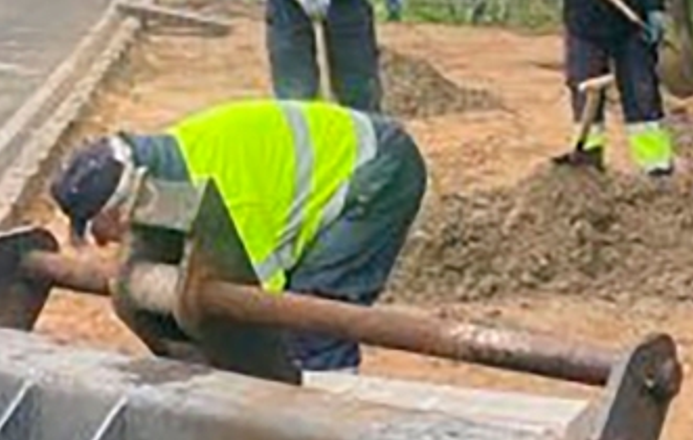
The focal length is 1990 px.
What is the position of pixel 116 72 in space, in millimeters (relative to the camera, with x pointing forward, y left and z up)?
(14043, 1627, 1041)

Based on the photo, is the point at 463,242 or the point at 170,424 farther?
the point at 463,242

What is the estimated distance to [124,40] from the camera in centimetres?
1559

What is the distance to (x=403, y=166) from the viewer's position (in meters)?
4.79

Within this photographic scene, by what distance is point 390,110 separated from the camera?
12467 millimetres

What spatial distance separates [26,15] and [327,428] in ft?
51.1

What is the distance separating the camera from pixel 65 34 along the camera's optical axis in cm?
1640

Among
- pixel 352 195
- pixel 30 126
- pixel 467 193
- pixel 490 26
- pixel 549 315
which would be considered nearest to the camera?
pixel 352 195

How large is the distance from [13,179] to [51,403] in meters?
7.04

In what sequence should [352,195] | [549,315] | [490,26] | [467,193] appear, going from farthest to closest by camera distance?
[490,26]
[467,193]
[549,315]
[352,195]

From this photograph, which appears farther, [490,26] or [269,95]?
[490,26]

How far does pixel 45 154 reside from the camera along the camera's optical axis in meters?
10.4

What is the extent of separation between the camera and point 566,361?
258 centimetres

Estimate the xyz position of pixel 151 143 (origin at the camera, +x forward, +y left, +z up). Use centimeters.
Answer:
(427, 42, 16)

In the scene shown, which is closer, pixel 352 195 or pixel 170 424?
pixel 170 424

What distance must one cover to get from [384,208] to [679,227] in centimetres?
431

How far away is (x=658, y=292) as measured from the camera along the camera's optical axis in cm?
805

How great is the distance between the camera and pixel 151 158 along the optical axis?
4217mm

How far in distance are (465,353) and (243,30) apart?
1431 centimetres

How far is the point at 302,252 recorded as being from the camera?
4662 millimetres

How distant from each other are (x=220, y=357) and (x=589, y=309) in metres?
4.99

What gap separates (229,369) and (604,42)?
7122mm

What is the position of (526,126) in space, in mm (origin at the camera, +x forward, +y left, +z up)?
(11961, -1080, 559)
